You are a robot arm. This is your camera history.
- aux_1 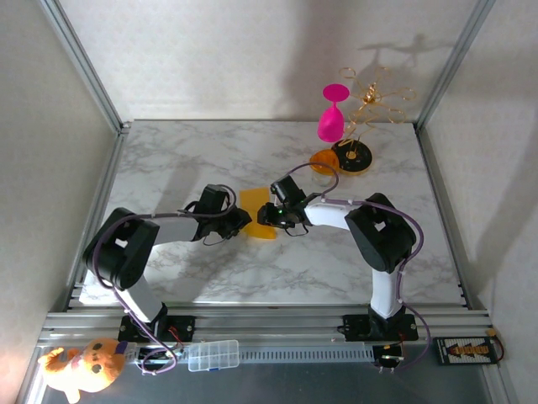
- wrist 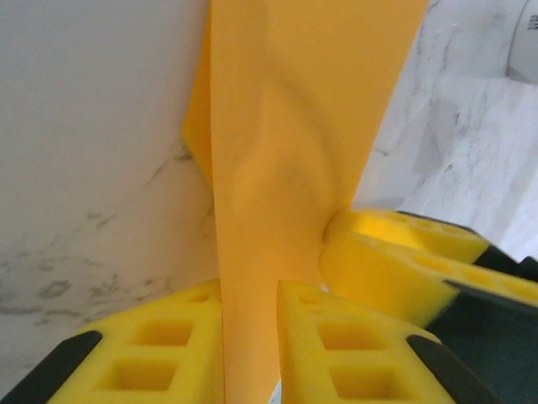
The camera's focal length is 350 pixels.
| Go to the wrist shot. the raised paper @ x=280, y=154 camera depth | 108mm |
